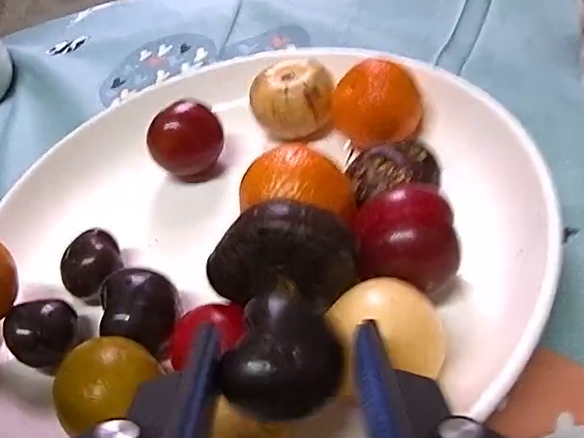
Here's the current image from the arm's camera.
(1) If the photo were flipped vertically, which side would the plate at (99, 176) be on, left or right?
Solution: left
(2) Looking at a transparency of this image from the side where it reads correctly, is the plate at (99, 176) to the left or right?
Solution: left
